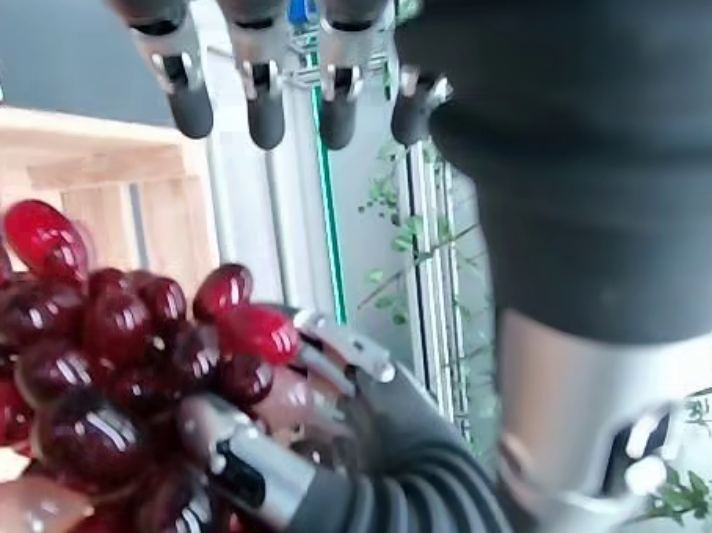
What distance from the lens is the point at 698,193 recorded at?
0.06m

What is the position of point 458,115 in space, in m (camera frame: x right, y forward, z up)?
(0.013, 0.065, 0.019)

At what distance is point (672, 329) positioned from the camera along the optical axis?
0.07m

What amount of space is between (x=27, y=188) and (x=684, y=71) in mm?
421

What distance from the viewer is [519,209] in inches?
2.48

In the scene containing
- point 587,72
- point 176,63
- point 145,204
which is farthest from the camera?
point 145,204

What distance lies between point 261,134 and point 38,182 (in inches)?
11.37

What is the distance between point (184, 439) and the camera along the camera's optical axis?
139mm

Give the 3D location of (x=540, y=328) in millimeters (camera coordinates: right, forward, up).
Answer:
(26, 71, -9)

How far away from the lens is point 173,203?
373 millimetres

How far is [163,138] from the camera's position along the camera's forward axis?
1.084 ft

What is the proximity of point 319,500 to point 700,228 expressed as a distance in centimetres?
11.4

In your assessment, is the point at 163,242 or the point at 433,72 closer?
the point at 433,72

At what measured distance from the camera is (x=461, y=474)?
0.16m

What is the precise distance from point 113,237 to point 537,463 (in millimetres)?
384

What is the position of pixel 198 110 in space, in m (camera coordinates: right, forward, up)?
(-0.051, 0.158, 0.051)

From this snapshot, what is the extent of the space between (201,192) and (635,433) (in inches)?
13.49

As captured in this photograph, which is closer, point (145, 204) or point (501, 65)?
point (501, 65)

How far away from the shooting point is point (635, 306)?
0.06m

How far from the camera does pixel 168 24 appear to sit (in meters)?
0.12

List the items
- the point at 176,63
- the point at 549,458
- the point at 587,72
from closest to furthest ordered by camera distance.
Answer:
1. the point at 587,72
2. the point at 549,458
3. the point at 176,63

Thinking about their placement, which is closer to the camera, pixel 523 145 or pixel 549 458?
pixel 523 145
